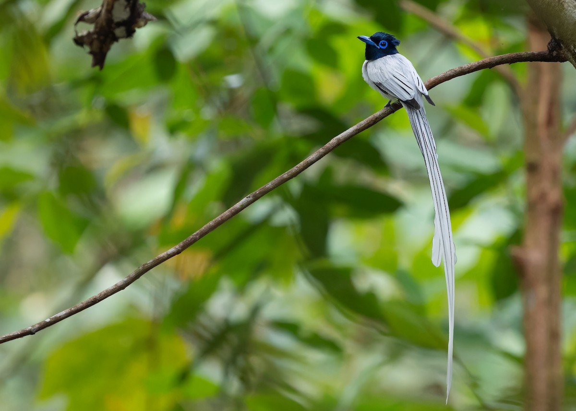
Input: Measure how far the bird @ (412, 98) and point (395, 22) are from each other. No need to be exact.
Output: 437 mm
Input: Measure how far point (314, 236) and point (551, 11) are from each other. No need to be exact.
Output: 639 mm
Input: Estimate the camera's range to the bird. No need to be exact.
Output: 941 mm
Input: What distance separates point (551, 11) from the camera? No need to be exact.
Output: 851 mm
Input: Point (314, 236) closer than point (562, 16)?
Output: no
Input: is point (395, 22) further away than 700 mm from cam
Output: yes
